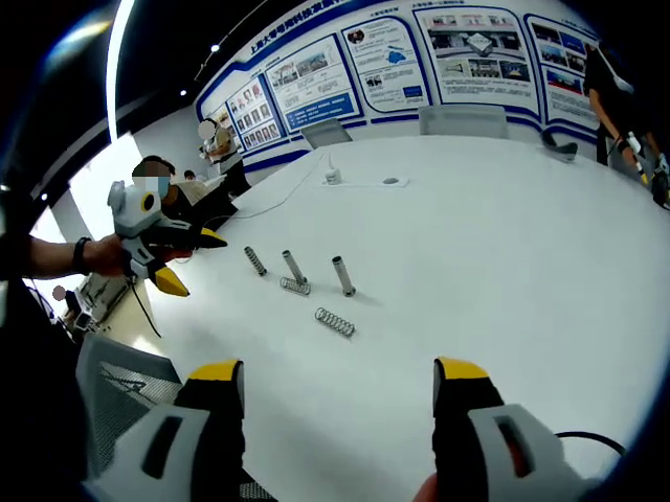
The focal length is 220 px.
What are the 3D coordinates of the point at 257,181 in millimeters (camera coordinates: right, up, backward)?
(-1531, 1448, -3728)

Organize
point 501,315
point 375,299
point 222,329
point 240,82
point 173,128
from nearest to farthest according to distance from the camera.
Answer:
point 501,315 → point 375,299 → point 222,329 → point 240,82 → point 173,128

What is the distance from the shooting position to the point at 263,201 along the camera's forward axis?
0.692m

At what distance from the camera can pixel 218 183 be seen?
6.298 ft

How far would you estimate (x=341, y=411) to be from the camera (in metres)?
0.168

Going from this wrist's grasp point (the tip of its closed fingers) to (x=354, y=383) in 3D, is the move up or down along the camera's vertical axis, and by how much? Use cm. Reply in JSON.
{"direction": "down", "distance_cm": 5.7}

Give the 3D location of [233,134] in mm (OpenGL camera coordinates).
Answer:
(-1883, 2234, -3162)

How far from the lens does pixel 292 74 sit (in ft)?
6.291

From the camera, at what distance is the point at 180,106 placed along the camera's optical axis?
2817mm

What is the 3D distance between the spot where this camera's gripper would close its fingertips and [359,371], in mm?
86

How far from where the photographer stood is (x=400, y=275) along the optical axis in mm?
278

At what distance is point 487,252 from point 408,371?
7.71 inches

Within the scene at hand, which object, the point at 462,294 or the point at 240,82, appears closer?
the point at 462,294

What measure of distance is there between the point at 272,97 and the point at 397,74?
172.1cm

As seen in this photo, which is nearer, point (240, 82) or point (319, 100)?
point (319, 100)

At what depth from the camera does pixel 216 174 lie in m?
2.207

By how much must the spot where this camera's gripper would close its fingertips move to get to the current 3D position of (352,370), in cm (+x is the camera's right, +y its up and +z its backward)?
(0.9, -4.9, -7.3)

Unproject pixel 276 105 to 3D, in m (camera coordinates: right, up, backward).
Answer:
(-0.841, 2.078, -2.359)

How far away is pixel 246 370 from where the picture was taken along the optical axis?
0.226 m

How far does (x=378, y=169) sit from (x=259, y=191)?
1.586 ft

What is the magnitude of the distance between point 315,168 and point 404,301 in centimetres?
71.7

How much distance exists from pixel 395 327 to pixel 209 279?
1.288 ft

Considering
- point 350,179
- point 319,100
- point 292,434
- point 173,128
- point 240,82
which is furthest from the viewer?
point 173,128

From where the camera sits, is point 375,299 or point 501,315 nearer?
point 501,315

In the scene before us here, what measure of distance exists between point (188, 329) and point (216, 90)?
4.260 m

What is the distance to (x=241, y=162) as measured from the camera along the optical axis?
2283 millimetres

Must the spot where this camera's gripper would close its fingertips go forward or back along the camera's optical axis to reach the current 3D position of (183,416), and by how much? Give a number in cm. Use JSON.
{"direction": "back", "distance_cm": 8.2}
